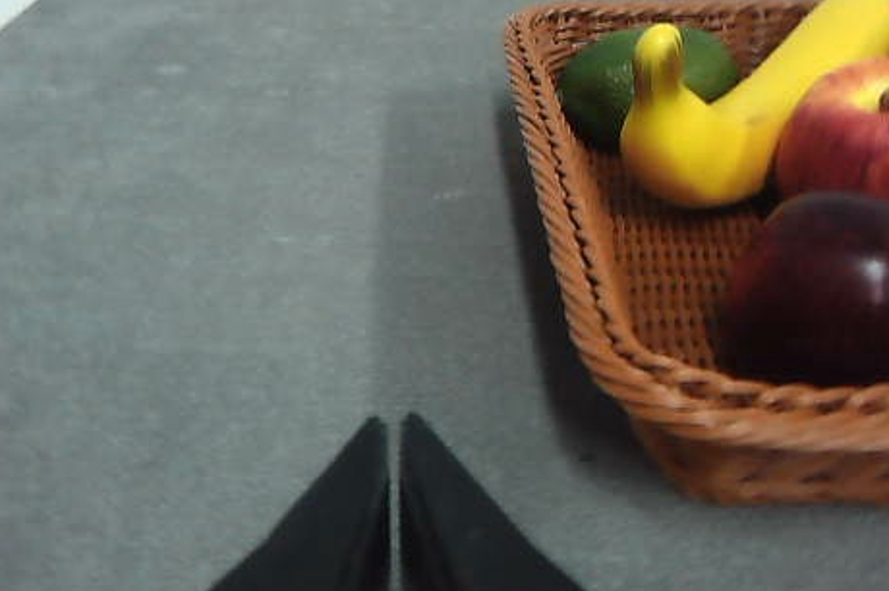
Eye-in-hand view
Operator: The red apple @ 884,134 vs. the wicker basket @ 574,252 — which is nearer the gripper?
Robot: The wicker basket.
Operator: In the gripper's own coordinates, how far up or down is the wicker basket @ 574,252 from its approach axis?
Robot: Down: 0.026m.
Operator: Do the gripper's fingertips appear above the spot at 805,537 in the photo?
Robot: Yes.
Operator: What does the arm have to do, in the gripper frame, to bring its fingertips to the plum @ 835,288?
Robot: Right: 0.124m, down: 0.032m and forward: 0.124m.
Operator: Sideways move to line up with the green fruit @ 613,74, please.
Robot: Right: 0.096m.
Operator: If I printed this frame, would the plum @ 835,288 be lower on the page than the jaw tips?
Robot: No.
